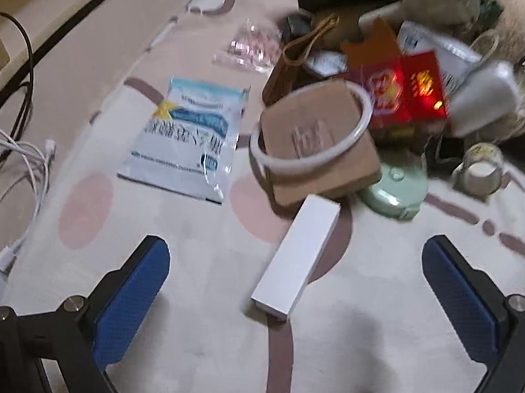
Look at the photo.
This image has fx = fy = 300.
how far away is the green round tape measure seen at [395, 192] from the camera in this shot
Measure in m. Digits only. 0.179
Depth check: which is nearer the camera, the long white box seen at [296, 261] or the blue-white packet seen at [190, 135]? long white box
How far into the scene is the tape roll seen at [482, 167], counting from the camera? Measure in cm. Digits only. 18.3
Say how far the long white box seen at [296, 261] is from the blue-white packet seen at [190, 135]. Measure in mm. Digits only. 105
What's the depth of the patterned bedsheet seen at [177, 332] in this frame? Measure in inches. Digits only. 4.6
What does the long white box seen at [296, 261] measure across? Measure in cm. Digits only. 2.0
